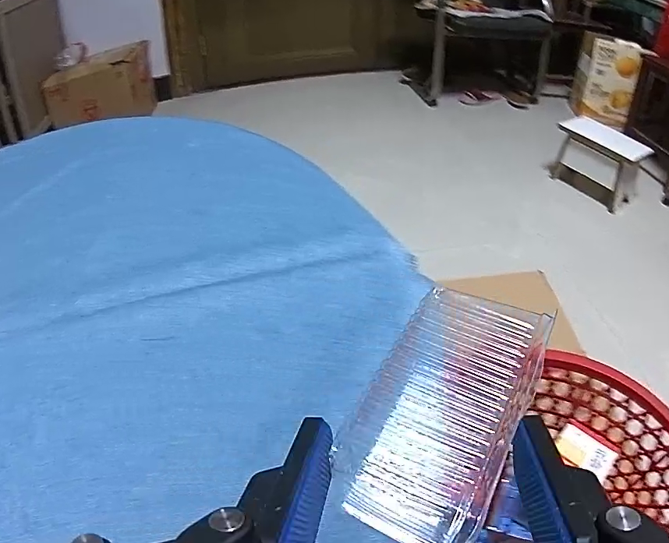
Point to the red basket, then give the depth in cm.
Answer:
[653,434], 27.8 cm

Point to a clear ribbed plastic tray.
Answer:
(446,407)

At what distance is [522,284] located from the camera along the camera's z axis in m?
0.56

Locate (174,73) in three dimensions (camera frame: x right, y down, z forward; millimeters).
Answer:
(-893, -1061, 2339)

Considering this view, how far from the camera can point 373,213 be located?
58.87 inches

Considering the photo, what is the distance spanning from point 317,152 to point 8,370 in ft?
5.38

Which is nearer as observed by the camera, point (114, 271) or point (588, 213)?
point (114, 271)

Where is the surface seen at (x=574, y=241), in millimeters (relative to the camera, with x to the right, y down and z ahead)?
(724, -100, 1332)

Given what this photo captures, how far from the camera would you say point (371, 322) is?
0.961ft

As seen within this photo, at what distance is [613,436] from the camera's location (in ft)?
1.02

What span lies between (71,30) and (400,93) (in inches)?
71.12

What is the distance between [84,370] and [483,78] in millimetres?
2612

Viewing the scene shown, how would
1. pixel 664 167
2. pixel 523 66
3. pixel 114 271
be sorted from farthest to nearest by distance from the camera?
1. pixel 523 66
2. pixel 664 167
3. pixel 114 271

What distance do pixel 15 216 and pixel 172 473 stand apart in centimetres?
38.3

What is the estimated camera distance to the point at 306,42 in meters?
2.43

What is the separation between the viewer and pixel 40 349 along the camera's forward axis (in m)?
0.29

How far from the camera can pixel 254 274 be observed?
13.16 inches

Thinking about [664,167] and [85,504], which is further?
[664,167]

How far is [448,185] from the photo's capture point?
5.237 ft
